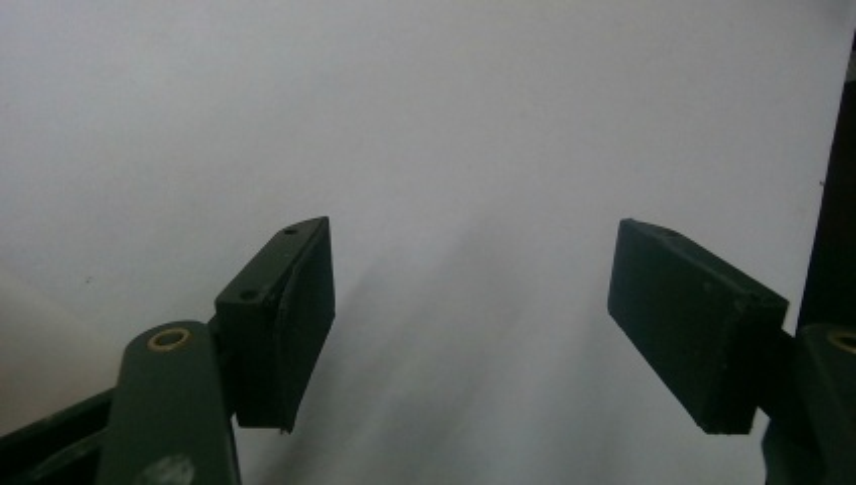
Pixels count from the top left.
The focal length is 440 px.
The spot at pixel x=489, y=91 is 0.0 centimeters above the table.
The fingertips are 2.4 centimeters off the table.
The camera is 12.3 centimeters above the table.
